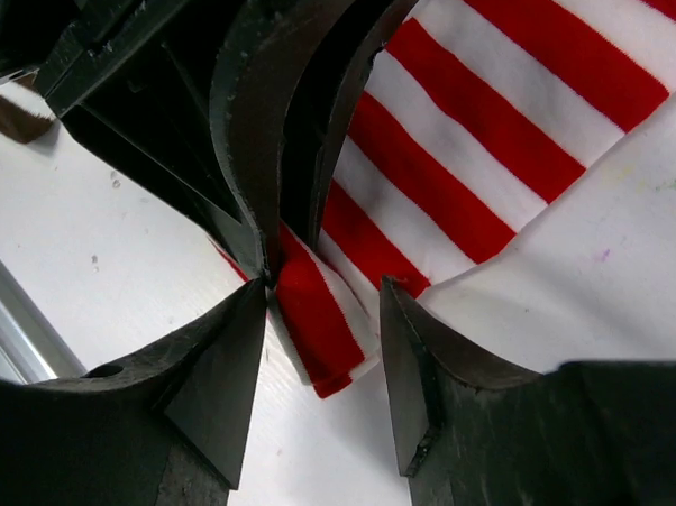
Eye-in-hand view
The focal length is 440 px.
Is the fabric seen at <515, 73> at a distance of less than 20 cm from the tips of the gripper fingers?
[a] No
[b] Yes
b
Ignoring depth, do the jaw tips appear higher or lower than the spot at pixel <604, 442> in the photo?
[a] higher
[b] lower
a
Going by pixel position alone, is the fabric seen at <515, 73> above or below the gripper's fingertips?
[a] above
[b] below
a
